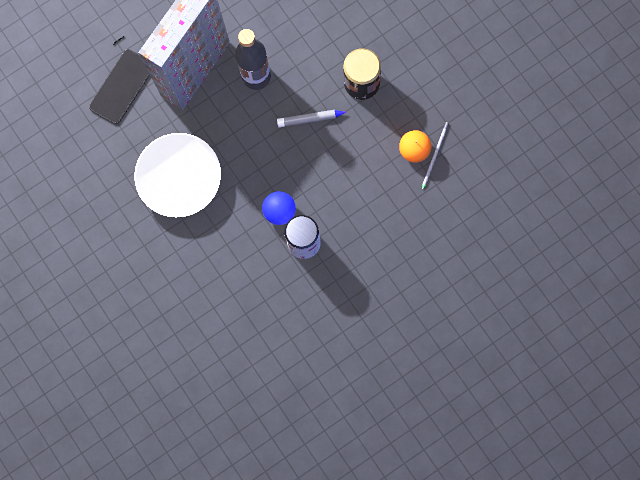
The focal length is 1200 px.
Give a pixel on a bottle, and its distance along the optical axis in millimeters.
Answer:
(252, 61), 2313 millimeters

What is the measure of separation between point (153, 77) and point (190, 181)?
230 mm

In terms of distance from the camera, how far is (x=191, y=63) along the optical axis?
2.34 meters

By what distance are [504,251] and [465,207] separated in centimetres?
11.8

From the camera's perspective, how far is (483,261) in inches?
93.90

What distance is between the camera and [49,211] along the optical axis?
7.971 feet

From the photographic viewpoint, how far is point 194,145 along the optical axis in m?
2.42

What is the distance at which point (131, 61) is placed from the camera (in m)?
2.48

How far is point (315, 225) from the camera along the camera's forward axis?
2.28 m

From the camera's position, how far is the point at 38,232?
2.42 meters

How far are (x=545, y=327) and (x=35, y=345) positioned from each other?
3.315 feet

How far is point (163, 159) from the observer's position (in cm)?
243.4

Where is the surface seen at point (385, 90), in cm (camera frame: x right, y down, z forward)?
(13.4, -30.7, 245.6)

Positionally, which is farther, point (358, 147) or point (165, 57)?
point (358, 147)

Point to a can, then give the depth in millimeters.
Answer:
(302, 236), 2281 millimeters

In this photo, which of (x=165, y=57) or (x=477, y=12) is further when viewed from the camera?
(x=477, y=12)

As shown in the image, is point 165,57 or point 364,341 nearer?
point 165,57

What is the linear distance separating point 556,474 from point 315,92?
89.9cm

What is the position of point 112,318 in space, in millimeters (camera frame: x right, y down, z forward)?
(-413, 156, 2385)
